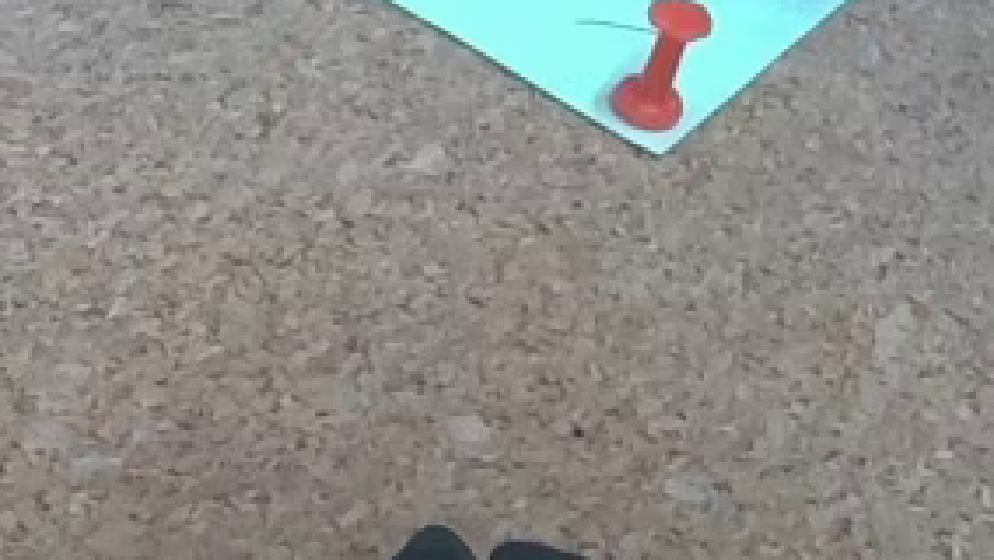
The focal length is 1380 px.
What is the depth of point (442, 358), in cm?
12.4
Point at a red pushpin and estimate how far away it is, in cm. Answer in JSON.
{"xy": [645, 99], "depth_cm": 15.0}
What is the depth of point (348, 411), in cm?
11.9
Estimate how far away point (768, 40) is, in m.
0.164
